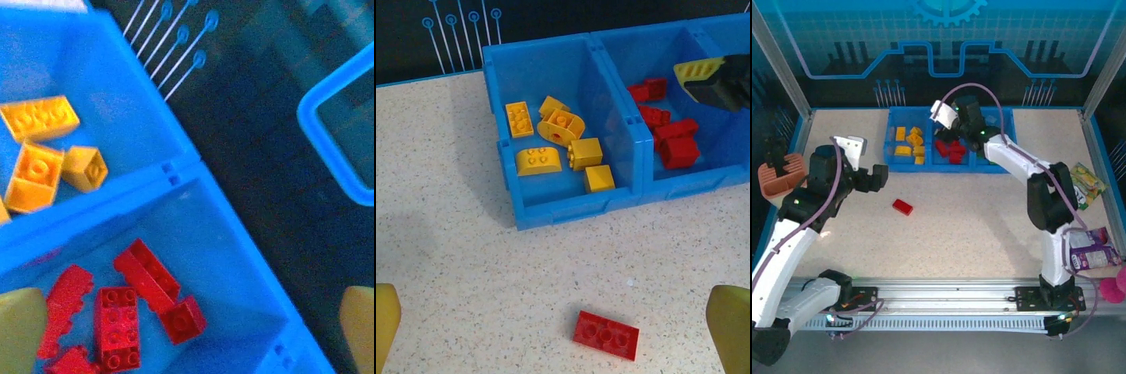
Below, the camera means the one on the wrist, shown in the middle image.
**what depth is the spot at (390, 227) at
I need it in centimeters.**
The depth is 39 cm.

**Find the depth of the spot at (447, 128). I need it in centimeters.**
48 cm from the camera.

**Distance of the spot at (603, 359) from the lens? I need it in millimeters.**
The spot at (603, 359) sits about 327 mm away.

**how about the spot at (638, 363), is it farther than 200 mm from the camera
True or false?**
true

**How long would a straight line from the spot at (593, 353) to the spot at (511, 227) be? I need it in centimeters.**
I'd say 18 cm.

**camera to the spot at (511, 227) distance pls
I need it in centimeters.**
Its depth is about 40 cm.

